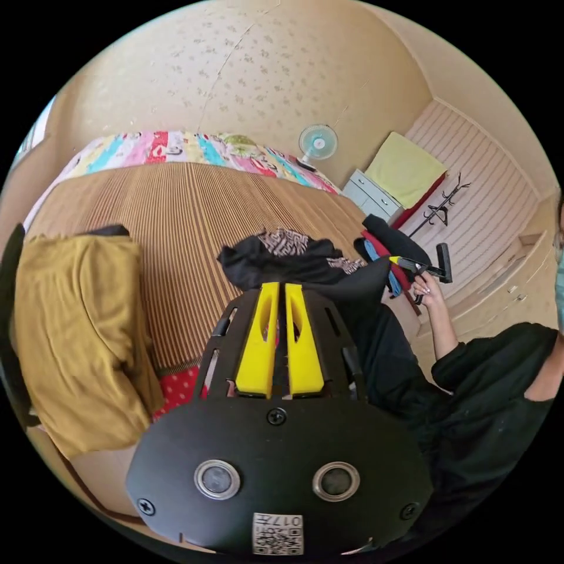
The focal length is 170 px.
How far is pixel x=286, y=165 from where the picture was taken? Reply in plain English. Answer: Seen from the camera, pixel x=286, y=165 lies at a depth of 1516 millimetres.
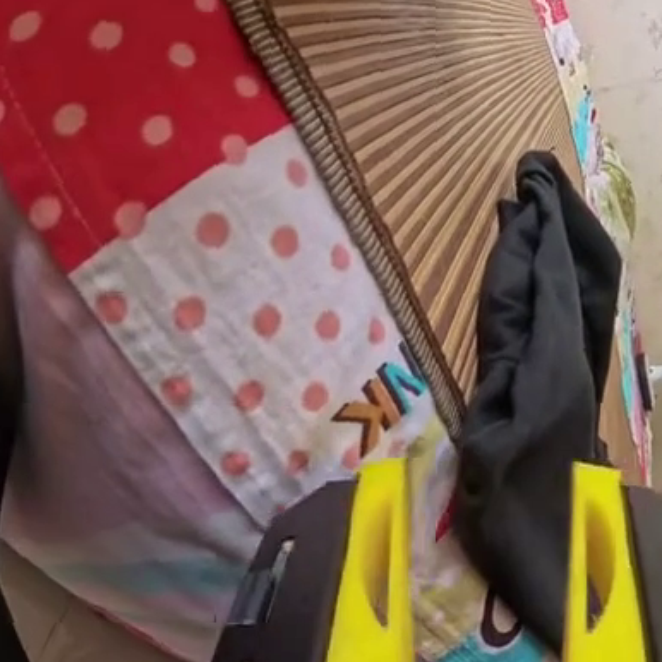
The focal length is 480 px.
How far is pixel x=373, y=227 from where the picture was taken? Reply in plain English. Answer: Seen from the camera, pixel x=373, y=227 lies at a depth of 223 millimetres.
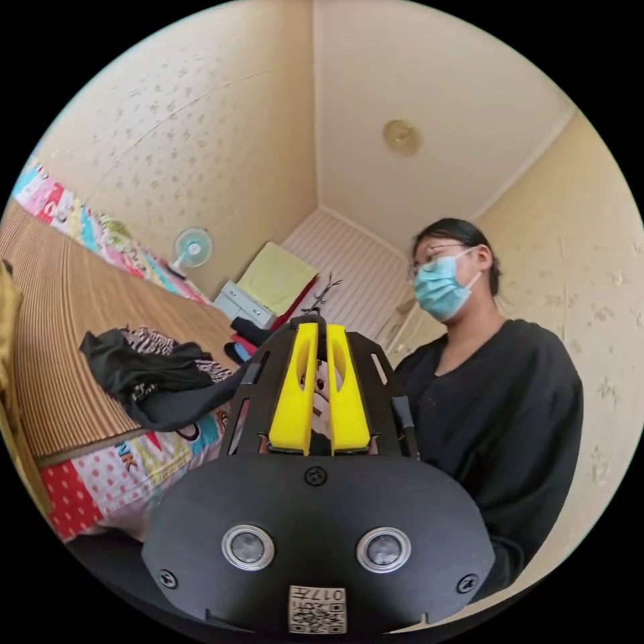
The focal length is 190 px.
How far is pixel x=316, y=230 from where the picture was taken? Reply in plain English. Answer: Seen from the camera, pixel x=316, y=230 lies at a depth of 3956 millimetres.
